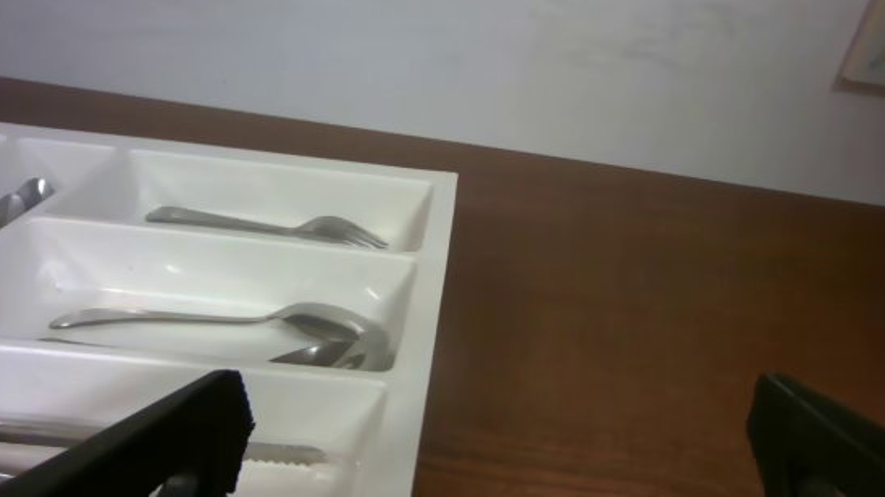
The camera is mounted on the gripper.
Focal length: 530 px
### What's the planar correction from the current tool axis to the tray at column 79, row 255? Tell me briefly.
The gripper should go 26.3 cm left and 9.5 cm down.

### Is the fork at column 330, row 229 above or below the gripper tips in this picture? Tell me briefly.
The fork at column 330, row 229 appears above the gripper tips in the picture.

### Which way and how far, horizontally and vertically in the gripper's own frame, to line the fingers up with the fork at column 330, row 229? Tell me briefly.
The gripper should go 13.2 cm left and 12.2 cm down.

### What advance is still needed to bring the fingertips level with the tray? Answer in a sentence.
The axial distance from the jaws to the tray is 21.2 cm.

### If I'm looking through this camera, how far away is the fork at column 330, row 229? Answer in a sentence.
In this image, the depth of the fork at column 330, row 229 is roughly 42.0 cm.

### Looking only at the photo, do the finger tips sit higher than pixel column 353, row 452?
Yes.

